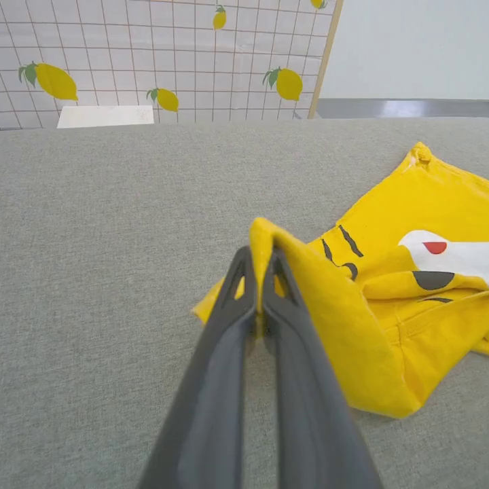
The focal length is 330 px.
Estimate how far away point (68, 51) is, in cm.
73.7
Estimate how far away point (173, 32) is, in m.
0.76
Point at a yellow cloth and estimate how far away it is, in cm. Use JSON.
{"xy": [482, 279], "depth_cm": 24.2}
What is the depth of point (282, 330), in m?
0.07
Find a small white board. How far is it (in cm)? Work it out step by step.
Pixel: (81, 116)
Endpoints: (60, 117), (153, 116)
Apparent size = sqrt((153 - 60)^2 + (117 - 116)^2) = 93 px
Physical size ≈ 22.4 cm
Depth = focal length * physical size / apparent size = 330 * 22.4 / 93 = 79.5 cm
